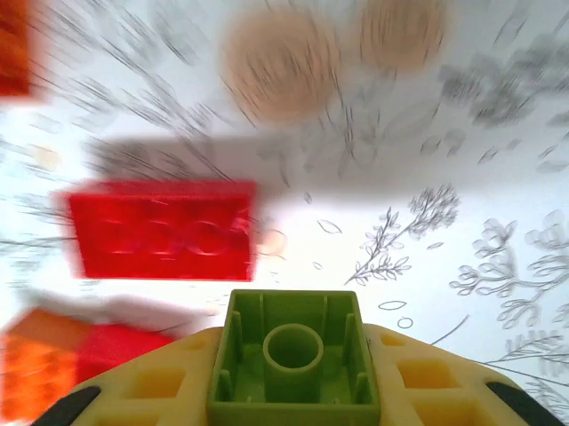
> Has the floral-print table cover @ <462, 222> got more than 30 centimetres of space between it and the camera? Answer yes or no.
no
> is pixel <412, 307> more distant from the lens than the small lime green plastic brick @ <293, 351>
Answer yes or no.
yes
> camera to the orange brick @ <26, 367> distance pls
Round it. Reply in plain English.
Close to 14 centimetres.
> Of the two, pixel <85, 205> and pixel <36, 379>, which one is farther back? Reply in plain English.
I think pixel <36, 379>.
